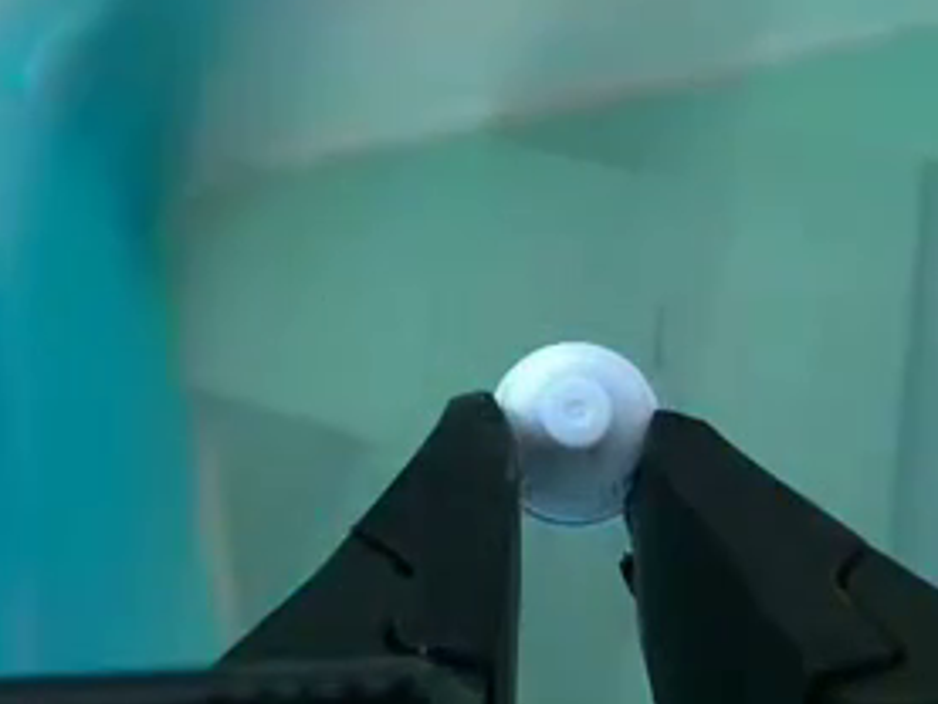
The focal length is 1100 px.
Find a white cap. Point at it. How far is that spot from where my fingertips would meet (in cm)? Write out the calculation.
Where the fingertips would meet: pixel (588, 453), depth ~ 11.0 cm
White cap: pixel (580, 401), depth ~ 10.1 cm
Ahead = object depth - fingertip depth = 10.1 - 11.0 = -0.9 cm
Right of the fingertips ~ -0.1 cm
Down from the fingertips ~ -0.6 cm
Total distance = sqrt(ahead**2 + right**2 + down**2) = sqrt((-0.9)**2 + (-0.1)**2 + (-0.6)**2) = 1.1 cm
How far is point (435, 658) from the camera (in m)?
0.06
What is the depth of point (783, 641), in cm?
6.6
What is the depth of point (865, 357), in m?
0.17
